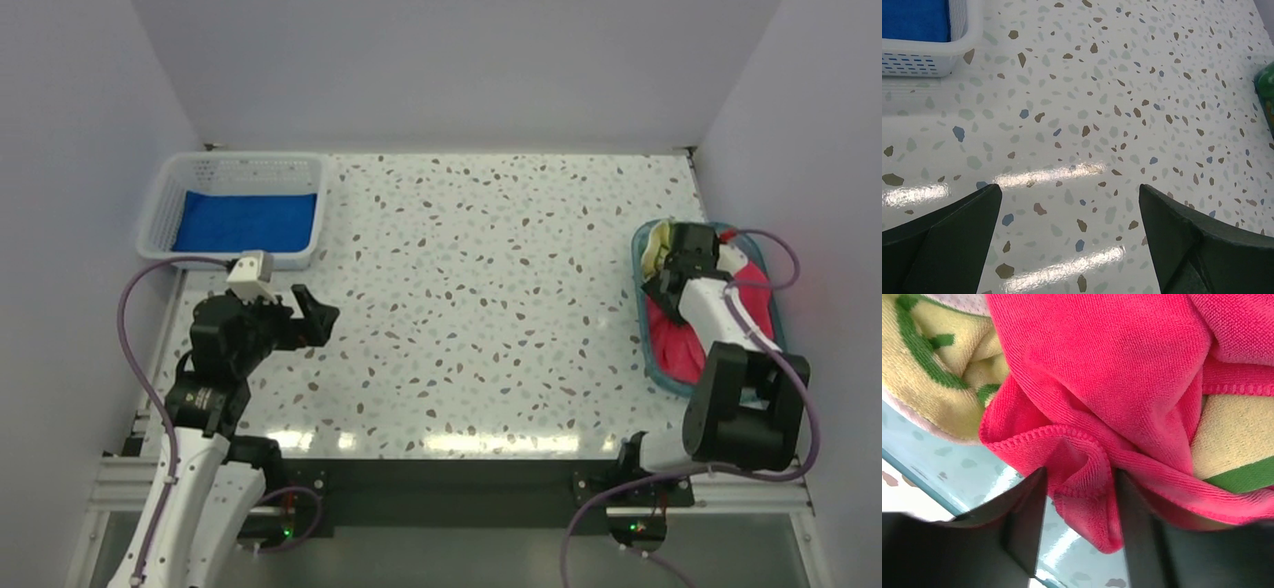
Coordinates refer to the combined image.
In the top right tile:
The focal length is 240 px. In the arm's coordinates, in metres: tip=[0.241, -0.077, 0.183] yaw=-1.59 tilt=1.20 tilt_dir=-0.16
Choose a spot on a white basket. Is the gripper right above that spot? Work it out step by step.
White basket: pixel (925, 62)
Where the gripper would land: (1025, 210)
Error right in the picture ≈ -0.127 m
Error up in the picture ≈ 0.144 m
Picture right, in the arm's axes = (cos(yaw), sin(yaw)) = (cos(-1.59), sin(-1.59)) = (-0.019, -1.000)
Picture up, in the arm's axes = (-sin(yaw), cos(yaw)) = (1.000, -0.019)
Move = error right × picture right + error up × picture up = -0.127 × (-0.019, -1.000) + 0.144 × (1.000, -0.019) = (0.146, 0.124) m
Goal = tip + move = (0.241, -0.077) + (0.146, 0.124) = (0.387, 0.047) m
Distance to move = √(0.146² + 0.124²) = 0.192 m
Lined up (within 0.02 m)? 0.192 ≥ 0.02, so no
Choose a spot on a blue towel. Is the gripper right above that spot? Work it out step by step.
Blue towel: pixel (912, 18)
Where the gripper would land: (1025, 210)
Error right in the picture ≈ -0.163 m
Error up in the picture ≈ 0.227 m
Picture right, in the arm's axes = (cos(yaw), sin(yaw)) = (cos(-1.59), sin(-1.59)) = (-0.019, -1.000)
Picture up, in the arm's axes = (-sin(yaw), cos(yaw)) = (1.000, -0.019)
Move = error right × picture right + error up × picture up = -0.163 × (-0.019, -1.000) + 0.227 × (1.000, -0.019) = (0.230, 0.159) m
Goal = tip + move = (0.241, -0.077) + (0.230, 0.159) = (0.471, 0.082) m
Distance to move = √(0.230² + 0.159²) = 0.280 m
Lined up (within 0.02 m)? 0.280 ≥ 0.02, so no
